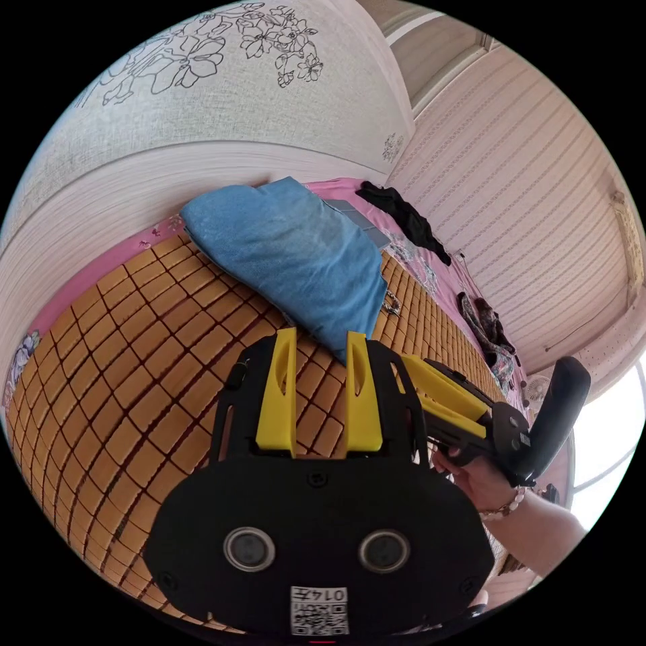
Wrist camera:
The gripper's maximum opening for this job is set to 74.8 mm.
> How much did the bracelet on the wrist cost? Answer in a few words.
Can't tell from the photo.
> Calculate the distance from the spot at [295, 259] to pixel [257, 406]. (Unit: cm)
about 16.6 centimeters
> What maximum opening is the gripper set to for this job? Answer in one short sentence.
The gripper's maximum opening is set to 74.8 mm.
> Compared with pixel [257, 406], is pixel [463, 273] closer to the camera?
no
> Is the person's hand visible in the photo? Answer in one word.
Yes
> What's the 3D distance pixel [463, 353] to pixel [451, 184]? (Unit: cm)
about 124.3 centimeters
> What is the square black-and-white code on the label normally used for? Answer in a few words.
Scanning to read stored information.
